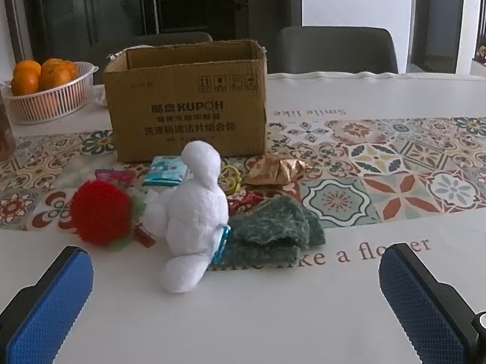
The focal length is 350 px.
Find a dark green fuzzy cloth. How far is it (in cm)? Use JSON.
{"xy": [272, 233], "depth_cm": 34.3}
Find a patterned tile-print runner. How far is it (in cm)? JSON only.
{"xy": [373, 169], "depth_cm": 49.7}
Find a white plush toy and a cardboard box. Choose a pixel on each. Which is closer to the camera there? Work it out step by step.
White plush toy: pixel (189, 216), depth ~ 32.4 cm
Cardboard box: pixel (170, 95), depth ~ 48.4 cm
Depths: 32.4 < 48.4
Closer to the camera: white plush toy
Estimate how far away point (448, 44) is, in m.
2.90
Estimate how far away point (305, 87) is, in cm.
81.3
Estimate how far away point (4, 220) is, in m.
0.42
